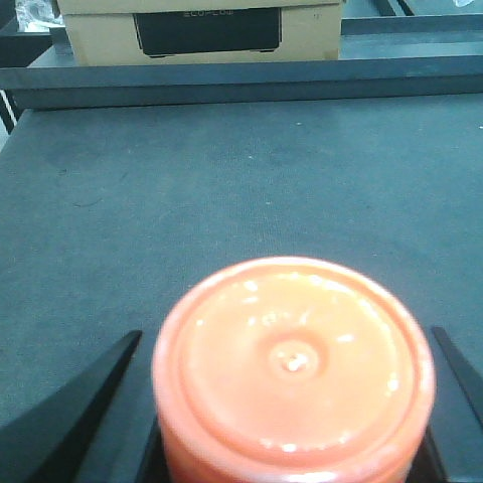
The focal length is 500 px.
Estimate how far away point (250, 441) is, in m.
0.074
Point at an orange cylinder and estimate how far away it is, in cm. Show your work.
Location: (293, 367)
Edges: (152, 370), (433, 370)
Apparent span = 433 − 152 = 281 px
Physical span ≈ 4.8 cm
Distance from the camera = focal length × physical span ÷ apparent span = 500 × 4.8 ÷ 281 = 8.5 cm
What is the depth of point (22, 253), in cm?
62.9
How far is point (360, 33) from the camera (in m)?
1.115
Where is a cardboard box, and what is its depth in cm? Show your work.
Location: (112, 32)
Edges: (67, 32), (339, 32)
Apparent span = 339 − 67 = 272 px
Physical span ≈ 44.2 cm
Distance from the camera = focal length × physical span ÷ apparent span = 500 × 44.2 ÷ 272 = 81.2 cm
